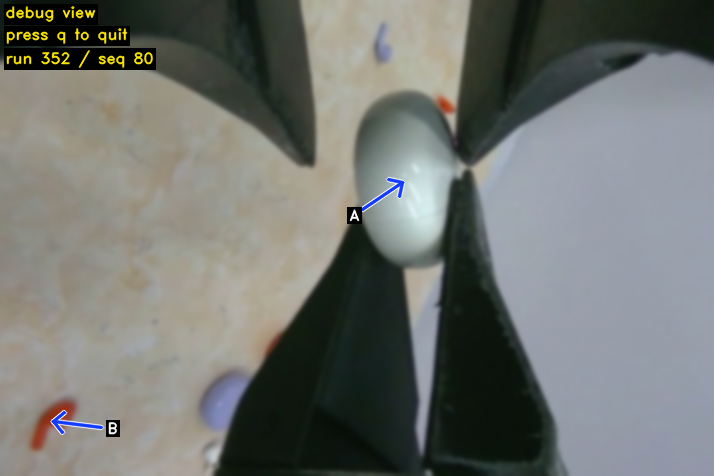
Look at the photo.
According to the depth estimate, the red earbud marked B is 11.6 inches from the camera.
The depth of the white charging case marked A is 4.7 inches.
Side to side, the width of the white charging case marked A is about 1.0 inches.
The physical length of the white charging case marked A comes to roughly 1.9 inches.
